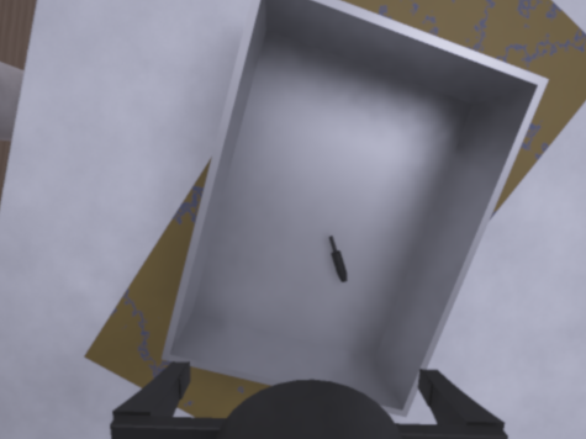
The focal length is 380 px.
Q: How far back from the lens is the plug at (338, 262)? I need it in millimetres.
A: 302 millimetres
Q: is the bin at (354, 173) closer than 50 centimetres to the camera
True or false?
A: true
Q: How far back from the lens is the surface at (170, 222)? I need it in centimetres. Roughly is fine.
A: 30 centimetres
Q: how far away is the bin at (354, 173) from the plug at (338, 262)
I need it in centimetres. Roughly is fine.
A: 7 centimetres
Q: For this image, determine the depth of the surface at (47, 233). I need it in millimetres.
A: 298 millimetres
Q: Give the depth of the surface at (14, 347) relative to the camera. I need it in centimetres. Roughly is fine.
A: 31 centimetres
